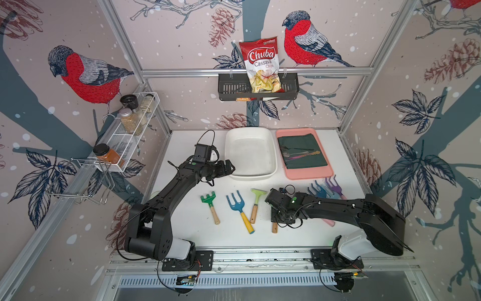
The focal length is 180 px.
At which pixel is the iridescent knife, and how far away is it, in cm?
(317, 152), 110.0 cm
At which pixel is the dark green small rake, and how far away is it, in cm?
(209, 199), 92.0 cm
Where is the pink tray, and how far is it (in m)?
(315, 172), 1.014 m
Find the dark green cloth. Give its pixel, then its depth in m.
(308, 141), 1.153 m
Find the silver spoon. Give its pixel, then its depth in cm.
(285, 154), 106.9 cm
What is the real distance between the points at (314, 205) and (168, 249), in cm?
42.9
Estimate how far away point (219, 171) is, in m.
0.775
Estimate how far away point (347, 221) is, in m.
0.494
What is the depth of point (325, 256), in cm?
74.7
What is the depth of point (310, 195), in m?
0.611
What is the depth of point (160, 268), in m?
0.730
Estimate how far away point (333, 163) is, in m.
1.056
